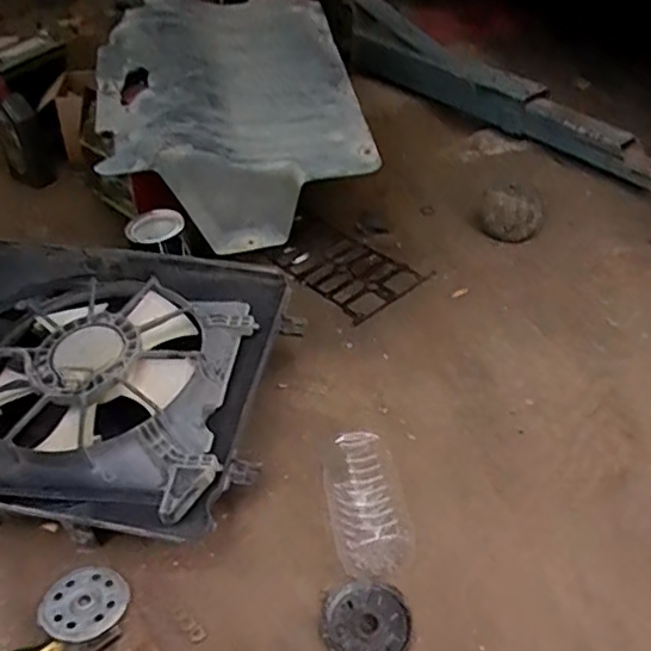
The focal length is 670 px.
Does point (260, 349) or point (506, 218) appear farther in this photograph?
point (506, 218)

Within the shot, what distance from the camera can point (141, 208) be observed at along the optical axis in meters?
1.25

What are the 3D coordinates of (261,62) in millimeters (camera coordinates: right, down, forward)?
(-128, -528, 1348)

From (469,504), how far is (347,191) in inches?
32.57

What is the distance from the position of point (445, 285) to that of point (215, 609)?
70.3cm

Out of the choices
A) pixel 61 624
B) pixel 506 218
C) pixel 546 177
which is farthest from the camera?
pixel 546 177

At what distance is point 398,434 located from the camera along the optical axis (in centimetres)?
101.1

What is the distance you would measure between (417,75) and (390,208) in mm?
556

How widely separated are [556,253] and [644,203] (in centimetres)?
28.6

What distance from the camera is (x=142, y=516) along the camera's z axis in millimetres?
872

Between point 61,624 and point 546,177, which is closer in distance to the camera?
point 61,624

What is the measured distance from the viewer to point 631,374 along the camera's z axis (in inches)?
42.31

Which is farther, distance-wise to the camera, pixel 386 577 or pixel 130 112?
pixel 130 112

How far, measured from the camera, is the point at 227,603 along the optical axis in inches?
32.61

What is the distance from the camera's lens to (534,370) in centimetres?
108.8

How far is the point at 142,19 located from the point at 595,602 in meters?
1.24

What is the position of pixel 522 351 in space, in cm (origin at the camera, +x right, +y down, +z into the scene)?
(32.7, 4.3, 112.0)

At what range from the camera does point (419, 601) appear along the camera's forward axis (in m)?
0.81

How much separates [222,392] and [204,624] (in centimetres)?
31.1

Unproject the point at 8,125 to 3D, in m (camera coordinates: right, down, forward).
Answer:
(-0.671, -0.423, 1.405)

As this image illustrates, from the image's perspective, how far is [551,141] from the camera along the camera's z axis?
156.0cm

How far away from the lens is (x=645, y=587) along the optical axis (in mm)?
826

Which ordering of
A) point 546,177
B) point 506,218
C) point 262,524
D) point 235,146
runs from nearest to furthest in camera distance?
point 262,524
point 235,146
point 506,218
point 546,177
